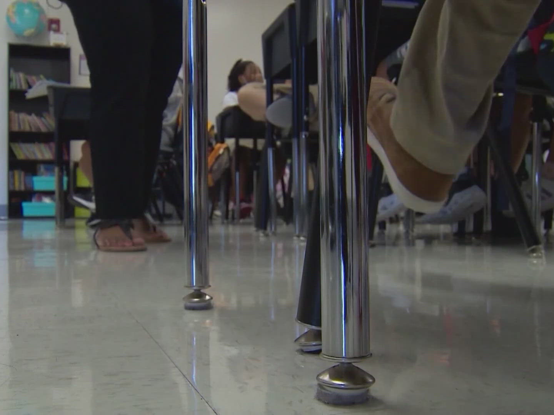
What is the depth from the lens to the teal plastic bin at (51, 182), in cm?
519.1
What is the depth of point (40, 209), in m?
5.090
